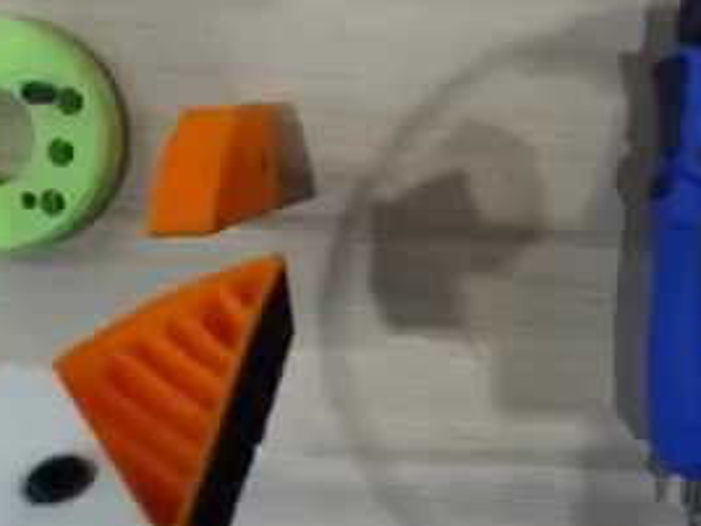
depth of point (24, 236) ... 37.7 centimetres
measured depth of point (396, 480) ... 38.9 centimetres
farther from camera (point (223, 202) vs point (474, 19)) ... point (474, 19)
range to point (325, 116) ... 37.3 centimetres
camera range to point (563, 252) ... 36.6 centimetres
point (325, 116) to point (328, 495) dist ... 15.2 centimetres
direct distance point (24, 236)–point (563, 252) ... 20.3 centimetres
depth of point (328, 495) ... 39.5 centimetres
